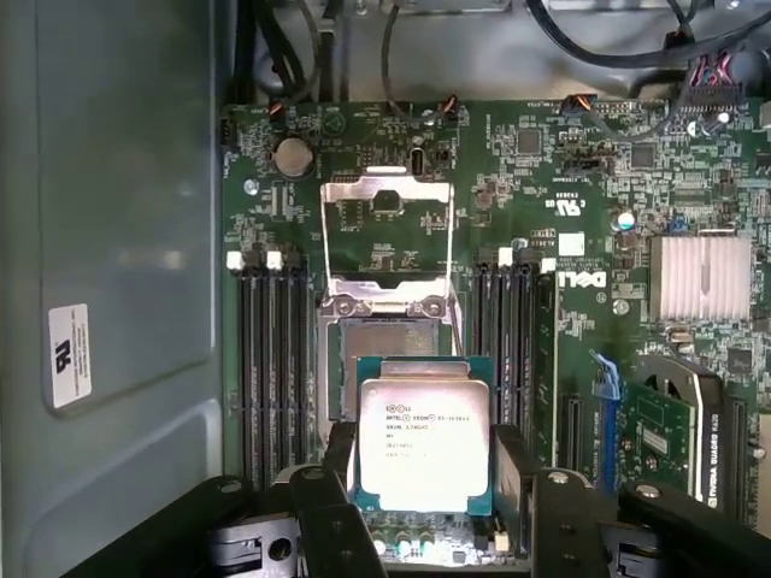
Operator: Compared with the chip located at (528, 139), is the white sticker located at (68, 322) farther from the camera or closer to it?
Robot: Closer
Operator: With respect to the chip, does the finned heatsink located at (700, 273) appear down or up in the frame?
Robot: Down
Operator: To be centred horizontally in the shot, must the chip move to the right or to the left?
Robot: Left
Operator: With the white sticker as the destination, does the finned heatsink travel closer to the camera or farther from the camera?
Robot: Closer
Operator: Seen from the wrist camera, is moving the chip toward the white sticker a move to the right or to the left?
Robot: Left
